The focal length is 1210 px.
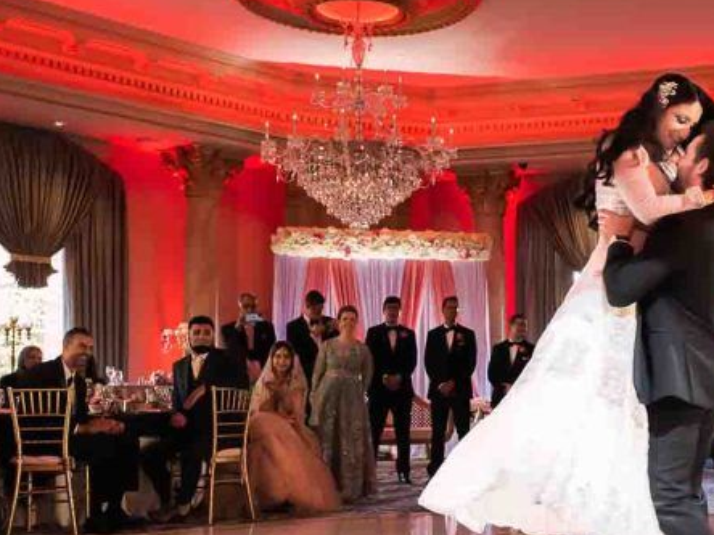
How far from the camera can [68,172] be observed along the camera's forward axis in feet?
39.6

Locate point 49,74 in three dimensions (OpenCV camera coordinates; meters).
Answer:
(-2.58, -1.63, 10.64)

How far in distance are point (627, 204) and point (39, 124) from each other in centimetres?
925

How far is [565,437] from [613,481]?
7.4 inches

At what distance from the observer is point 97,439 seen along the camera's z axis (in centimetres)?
694

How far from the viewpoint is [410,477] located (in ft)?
32.4

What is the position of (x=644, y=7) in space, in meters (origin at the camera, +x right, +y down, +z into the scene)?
(2.29, -2.08, 9.49)

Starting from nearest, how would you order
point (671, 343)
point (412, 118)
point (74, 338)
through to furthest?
point (671, 343)
point (74, 338)
point (412, 118)

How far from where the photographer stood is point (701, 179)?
10.3 ft

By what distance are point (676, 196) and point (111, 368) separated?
373 inches

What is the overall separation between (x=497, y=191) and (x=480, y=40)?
9.58 ft

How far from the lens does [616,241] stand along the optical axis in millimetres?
3249

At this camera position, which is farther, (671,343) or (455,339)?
(455,339)

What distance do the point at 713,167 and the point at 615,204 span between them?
294 mm

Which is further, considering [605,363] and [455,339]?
[455,339]

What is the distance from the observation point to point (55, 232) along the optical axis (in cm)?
1199

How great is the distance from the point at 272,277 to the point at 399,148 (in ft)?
15.1

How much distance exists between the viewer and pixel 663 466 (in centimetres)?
314

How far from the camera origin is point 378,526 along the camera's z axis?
650 centimetres

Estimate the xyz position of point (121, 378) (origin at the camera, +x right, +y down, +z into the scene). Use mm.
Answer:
(-2079, 995, 11087)

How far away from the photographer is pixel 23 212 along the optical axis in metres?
11.7

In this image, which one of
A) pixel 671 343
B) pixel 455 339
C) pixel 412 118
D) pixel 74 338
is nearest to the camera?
pixel 671 343

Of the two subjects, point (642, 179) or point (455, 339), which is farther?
point (455, 339)
